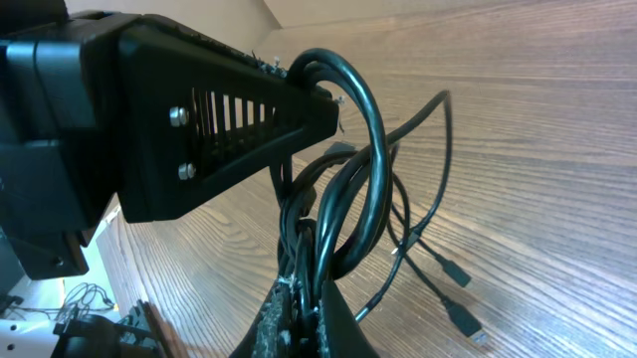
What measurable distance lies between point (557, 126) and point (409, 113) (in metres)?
0.190

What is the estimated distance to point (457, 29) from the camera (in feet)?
1.786

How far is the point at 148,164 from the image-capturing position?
0.105 metres

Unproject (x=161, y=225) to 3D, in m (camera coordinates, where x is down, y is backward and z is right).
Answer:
(0.106, -0.710, -0.340)

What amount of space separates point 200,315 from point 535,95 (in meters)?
0.557

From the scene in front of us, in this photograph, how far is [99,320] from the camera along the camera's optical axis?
1.274 feet

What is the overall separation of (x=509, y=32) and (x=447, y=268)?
374 mm

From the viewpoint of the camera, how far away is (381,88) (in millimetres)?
567

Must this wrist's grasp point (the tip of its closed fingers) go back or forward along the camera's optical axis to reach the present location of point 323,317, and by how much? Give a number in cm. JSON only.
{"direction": "back", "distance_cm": 2.5}

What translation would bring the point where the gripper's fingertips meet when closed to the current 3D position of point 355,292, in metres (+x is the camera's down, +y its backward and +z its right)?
(0.101, -0.285, 0.047)

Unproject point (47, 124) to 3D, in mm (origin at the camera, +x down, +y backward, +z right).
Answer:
(-12, -74, -62)

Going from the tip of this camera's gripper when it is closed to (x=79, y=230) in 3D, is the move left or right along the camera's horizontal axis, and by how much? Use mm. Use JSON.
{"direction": "left", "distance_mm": 64}

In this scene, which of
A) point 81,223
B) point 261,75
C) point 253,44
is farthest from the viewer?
point 253,44

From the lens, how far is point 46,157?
0.074m

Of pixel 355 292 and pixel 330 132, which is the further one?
pixel 355 292

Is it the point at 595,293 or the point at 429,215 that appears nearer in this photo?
the point at 595,293

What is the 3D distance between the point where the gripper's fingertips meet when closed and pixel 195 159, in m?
0.063

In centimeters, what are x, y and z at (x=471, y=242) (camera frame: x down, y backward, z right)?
(6.9, -34.2, 16.5)

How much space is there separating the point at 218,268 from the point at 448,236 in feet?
1.191

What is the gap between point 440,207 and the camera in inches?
15.07

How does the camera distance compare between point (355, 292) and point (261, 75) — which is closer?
point (261, 75)

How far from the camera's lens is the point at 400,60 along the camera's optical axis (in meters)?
0.581

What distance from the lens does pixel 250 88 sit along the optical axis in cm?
11.2

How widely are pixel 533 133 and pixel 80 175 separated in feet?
1.405

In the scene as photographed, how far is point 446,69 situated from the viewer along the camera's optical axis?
0.507 metres

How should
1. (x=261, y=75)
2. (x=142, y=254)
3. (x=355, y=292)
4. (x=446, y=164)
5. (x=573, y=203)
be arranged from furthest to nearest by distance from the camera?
1. (x=142, y=254)
2. (x=446, y=164)
3. (x=355, y=292)
4. (x=573, y=203)
5. (x=261, y=75)

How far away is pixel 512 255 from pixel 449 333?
0.098 meters
